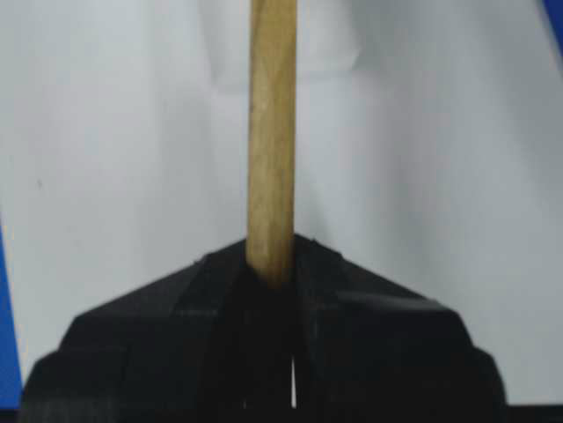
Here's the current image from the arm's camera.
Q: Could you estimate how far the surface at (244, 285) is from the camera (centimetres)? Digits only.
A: 12.0
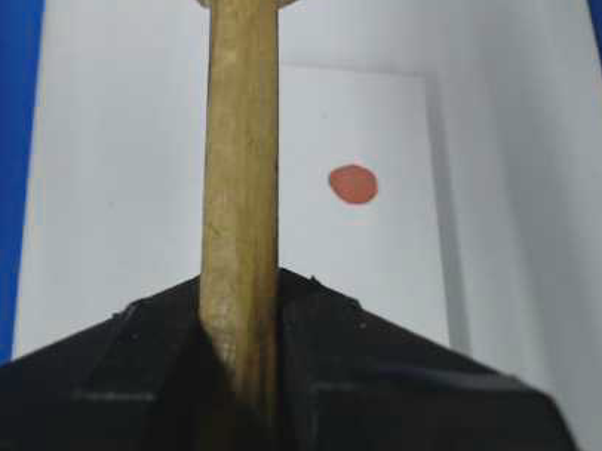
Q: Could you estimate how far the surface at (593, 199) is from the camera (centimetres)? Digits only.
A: 38.9
